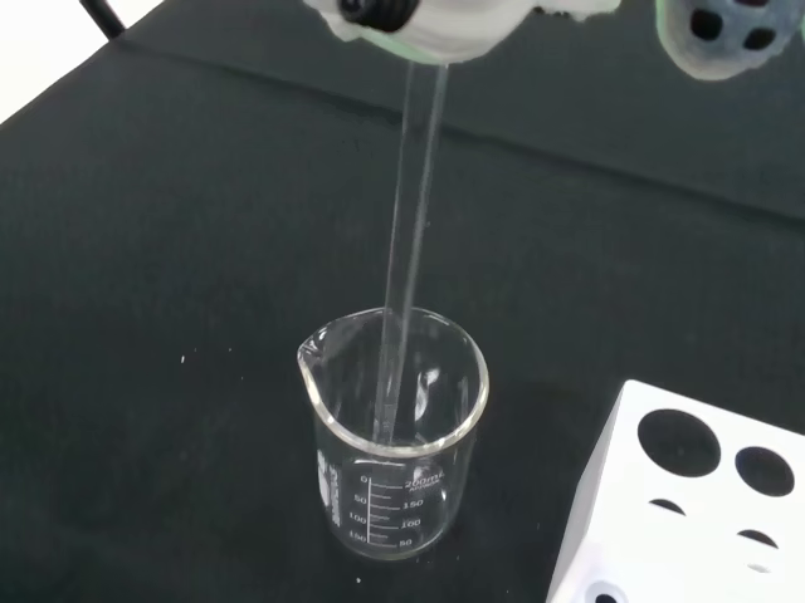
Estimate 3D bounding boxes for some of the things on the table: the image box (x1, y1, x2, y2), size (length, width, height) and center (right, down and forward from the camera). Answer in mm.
clear glass beaker: [298, 308, 488, 560]; [68, 67, 99]; [-5, 60, 325] mm

